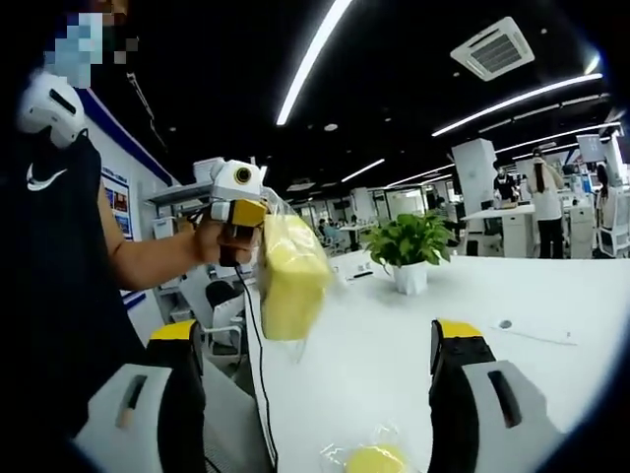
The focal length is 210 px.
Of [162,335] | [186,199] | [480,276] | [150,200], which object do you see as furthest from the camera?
[186,199]

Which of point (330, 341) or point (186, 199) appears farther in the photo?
point (186, 199)

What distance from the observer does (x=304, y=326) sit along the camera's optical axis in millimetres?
135

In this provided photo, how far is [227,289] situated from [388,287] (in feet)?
3.92

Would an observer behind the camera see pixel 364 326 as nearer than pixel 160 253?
No

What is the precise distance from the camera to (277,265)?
10.9 cm

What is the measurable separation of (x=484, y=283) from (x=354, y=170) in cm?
502.7

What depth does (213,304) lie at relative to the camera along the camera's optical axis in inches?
53.22

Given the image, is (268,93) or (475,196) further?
(475,196)

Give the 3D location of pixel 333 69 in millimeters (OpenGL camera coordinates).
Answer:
(193, 1892, -1847)

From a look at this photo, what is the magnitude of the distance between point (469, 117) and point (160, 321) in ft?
18.04

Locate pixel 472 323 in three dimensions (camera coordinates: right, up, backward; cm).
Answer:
(42.9, -25.0, -41.1)

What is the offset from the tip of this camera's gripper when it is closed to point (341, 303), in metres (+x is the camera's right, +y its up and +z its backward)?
(0.093, -0.242, -0.717)

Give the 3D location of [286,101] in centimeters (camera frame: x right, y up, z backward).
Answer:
(-37.4, 167.2, -222.8)

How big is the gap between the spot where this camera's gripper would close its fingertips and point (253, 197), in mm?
223

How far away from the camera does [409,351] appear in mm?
412

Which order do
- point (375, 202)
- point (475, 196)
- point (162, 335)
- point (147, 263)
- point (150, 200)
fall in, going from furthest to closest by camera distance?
point (375, 202), point (475, 196), point (150, 200), point (147, 263), point (162, 335)

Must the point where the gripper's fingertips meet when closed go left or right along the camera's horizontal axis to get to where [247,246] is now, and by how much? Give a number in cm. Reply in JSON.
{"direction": "left", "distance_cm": 11.1}

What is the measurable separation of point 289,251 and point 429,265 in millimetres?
1125

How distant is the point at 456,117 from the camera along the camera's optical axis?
2.91 metres

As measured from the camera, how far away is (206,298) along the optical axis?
138.8 cm

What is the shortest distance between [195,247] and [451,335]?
361 millimetres

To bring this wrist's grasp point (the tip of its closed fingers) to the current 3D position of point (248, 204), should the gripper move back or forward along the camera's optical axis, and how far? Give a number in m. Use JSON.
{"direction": "forward", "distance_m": 0.072}

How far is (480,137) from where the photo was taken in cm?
357.0

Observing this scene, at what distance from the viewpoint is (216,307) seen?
1.26 m

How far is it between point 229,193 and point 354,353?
1.560 ft

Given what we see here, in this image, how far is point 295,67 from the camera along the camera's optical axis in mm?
1742
